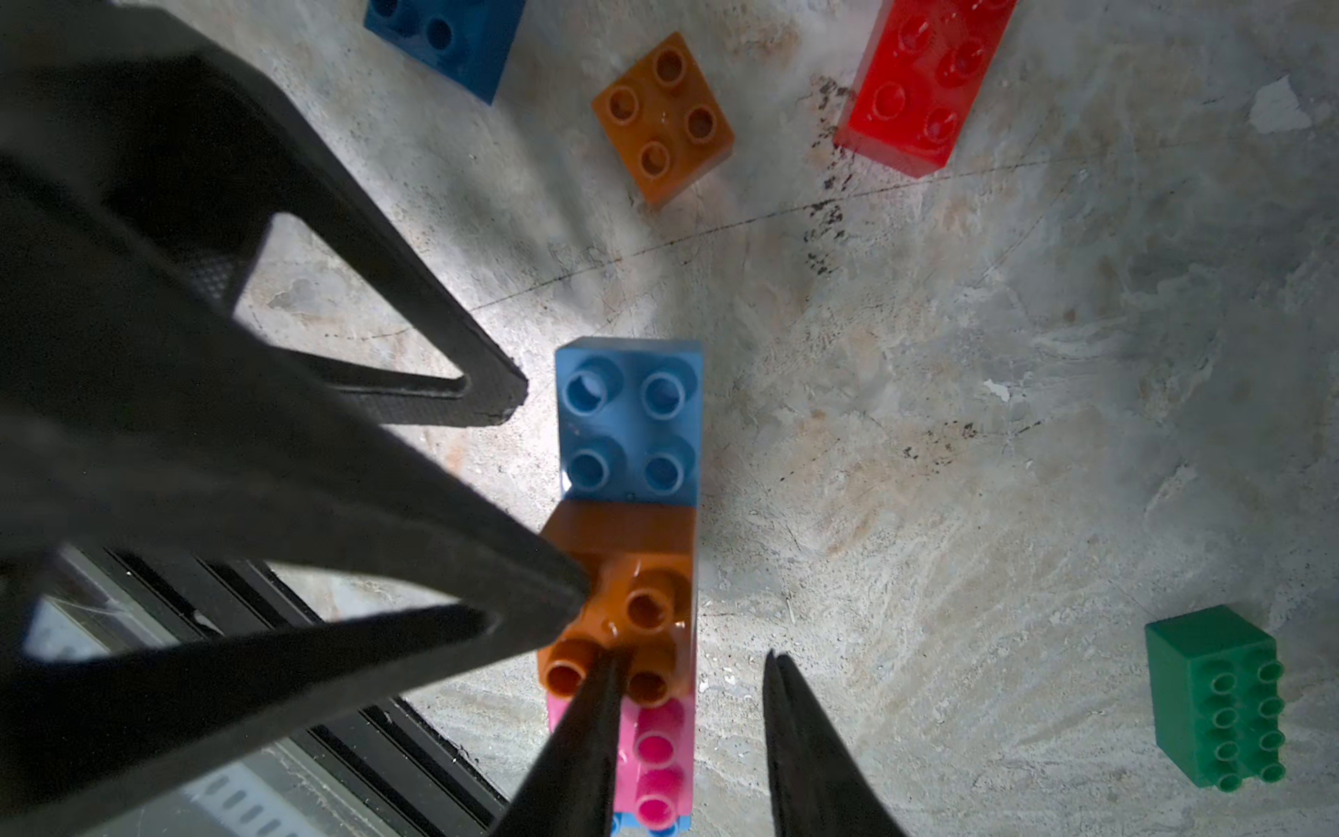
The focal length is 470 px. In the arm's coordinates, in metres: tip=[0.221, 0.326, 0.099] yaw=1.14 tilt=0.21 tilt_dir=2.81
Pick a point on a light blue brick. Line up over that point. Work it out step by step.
Light blue brick: pixel (628, 420)
Where the gripper would land: (680, 682)
Offset right in the picture ≈ -0.011 m
Offset up in the picture ≈ 0.046 m
Picture right, in the arm's axes = (cos(yaw), sin(yaw)) = (cos(1.14), sin(1.14)) = (0.418, 0.909)
Picture up, in the arm's axes = (-sin(yaw), cos(yaw)) = (-0.909, 0.418)
Move = offset right × picture right + offset up × picture up = -0.011 × (0.418, 0.909) + 0.046 × (-0.909, 0.418) = (-0.046, 0.009) m
Goal = tip + move = (0.221, 0.326) + (-0.046, 0.009) = (0.175, 0.335) m
Distance to move = √((-0.046)² + 0.009²) = 0.047 m
Already lined up (within 0.02 m)? 0.047 ≥ 0.02, so no
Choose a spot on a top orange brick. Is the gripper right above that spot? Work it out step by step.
Top orange brick: pixel (638, 572)
Where the gripper would land: (680, 682)
Offset right in the picture ≈ -0.008 m
Offset up in the picture ≈ 0.025 m
Picture right, in the arm's axes = (cos(yaw), sin(yaw)) = (cos(1.14), sin(1.14)) = (0.418, 0.909)
Picture up, in the arm's axes = (-sin(yaw), cos(yaw)) = (-0.909, 0.418)
Move = offset right × picture right + offset up × picture up = -0.008 × (0.418, 0.909) + 0.025 × (-0.909, 0.418) = (-0.026, 0.003) m
Goal = tip + move = (0.221, 0.326) + (-0.026, 0.003) = (0.195, 0.329) m
Distance to move = √((-0.026)² + 0.003²) = 0.026 m
Lined up (within 0.02 m)? 0.026 ≥ 0.02, so no
